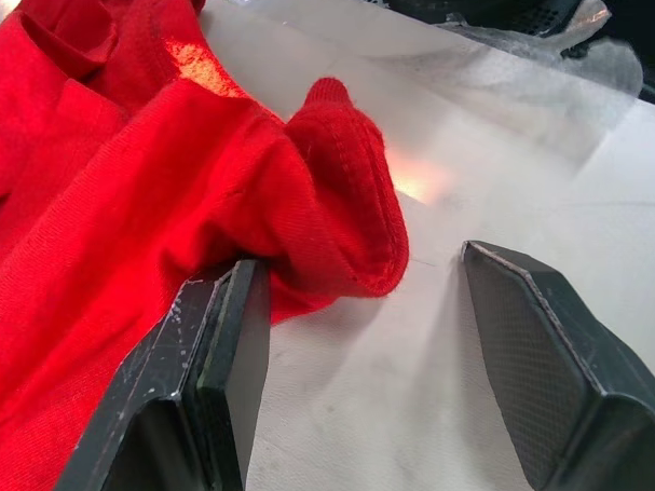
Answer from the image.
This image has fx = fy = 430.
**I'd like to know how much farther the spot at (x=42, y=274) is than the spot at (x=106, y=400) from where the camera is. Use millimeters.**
24 mm

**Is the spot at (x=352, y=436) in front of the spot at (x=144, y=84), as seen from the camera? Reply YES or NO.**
YES

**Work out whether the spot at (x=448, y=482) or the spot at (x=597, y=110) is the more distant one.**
The spot at (x=597, y=110)

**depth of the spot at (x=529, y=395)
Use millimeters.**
70 mm

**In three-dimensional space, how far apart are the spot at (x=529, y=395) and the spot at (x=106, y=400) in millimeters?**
65 mm

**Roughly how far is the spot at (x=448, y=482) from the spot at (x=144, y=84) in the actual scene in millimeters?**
130 mm

